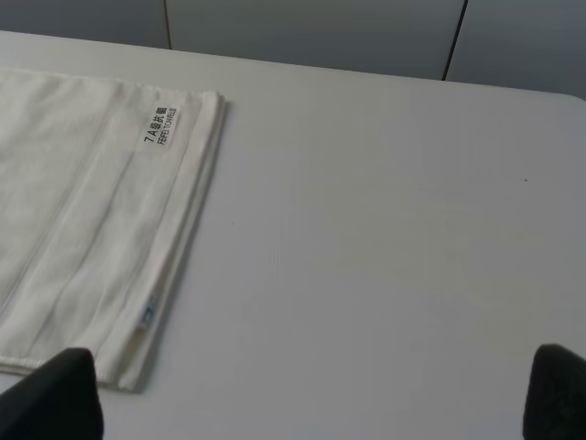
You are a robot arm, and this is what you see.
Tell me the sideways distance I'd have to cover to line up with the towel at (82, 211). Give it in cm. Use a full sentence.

For the fingers to line up with the towel at (82, 211), the hand should shift 18.4 centimetres to the left.

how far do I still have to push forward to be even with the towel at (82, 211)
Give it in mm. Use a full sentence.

Ignoring sideways offset, the towel at (82, 211) is ahead of the fingertips along the gripper's axis by 352 millimetres.

